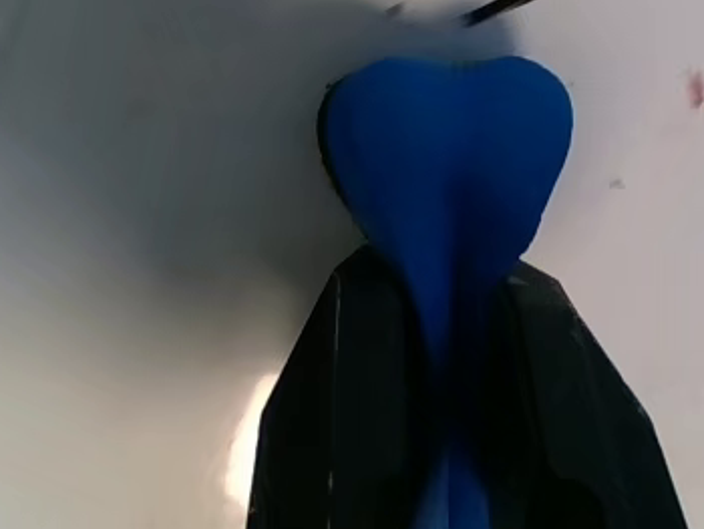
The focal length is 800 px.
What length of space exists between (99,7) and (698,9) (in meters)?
0.095

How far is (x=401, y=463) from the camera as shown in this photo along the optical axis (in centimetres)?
8.1

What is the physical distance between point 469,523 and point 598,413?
0.123 ft

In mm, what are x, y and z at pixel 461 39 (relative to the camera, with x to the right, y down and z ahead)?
(17, -36, 124)

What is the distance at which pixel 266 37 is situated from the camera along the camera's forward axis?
117mm

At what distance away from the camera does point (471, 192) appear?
10.8cm

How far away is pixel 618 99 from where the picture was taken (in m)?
0.132

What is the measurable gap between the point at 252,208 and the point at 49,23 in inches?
1.58

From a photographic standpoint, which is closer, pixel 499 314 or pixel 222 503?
pixel 499 314

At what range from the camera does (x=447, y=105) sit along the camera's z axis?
10.6 centimetres

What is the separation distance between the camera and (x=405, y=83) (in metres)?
0.106

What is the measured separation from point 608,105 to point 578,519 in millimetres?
76

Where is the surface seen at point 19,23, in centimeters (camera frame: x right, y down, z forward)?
(-4.6, -3.4, 10.9)

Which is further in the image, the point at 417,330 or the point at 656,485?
the point at 417,330

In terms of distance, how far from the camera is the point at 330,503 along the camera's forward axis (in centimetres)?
7.7

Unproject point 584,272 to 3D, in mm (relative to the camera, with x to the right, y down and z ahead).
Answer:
(43, 1, 144)

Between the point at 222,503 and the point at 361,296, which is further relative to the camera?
the point at 222,503

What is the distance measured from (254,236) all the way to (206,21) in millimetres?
35

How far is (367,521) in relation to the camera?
7.5 cm

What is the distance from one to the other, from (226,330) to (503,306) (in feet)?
0.168

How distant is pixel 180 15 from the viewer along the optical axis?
113 millimetres
